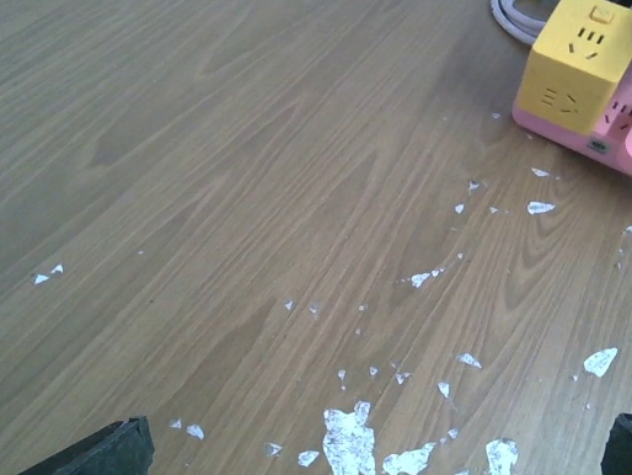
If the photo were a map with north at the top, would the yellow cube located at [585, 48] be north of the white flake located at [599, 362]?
yes
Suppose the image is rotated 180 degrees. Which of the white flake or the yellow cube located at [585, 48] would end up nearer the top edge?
the white flake
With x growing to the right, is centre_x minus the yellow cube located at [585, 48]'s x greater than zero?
no
